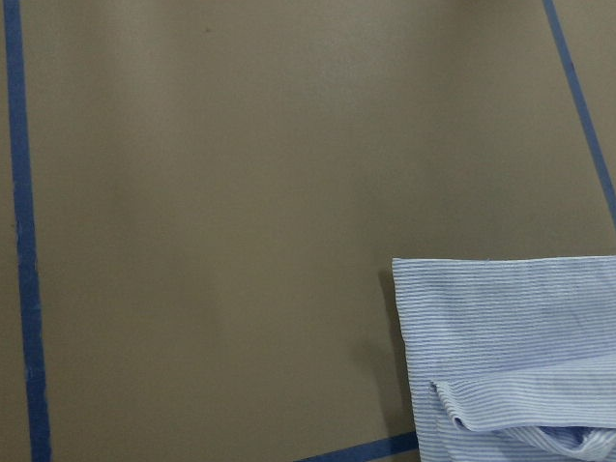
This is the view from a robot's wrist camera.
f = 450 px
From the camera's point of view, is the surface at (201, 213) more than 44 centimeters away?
no
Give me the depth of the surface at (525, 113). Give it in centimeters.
34
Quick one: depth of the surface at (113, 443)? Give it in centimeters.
24
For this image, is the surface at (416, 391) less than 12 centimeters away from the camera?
no
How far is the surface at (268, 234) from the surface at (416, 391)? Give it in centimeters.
13
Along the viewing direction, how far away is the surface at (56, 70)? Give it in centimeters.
28
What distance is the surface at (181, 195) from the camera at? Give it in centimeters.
27
